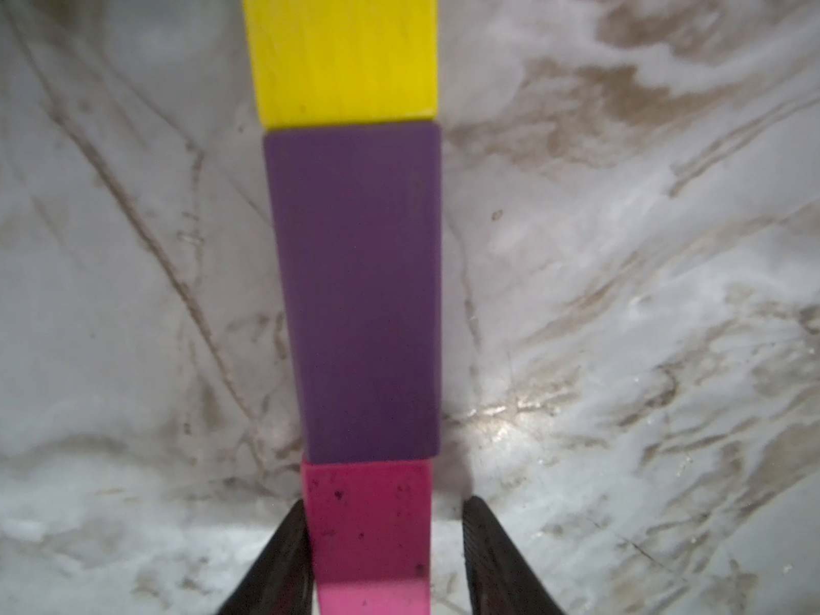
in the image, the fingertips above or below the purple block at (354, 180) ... below
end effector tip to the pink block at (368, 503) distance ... 1 inch
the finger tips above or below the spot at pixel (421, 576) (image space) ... above
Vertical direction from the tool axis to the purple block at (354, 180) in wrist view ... up
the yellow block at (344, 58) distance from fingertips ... 4 inches
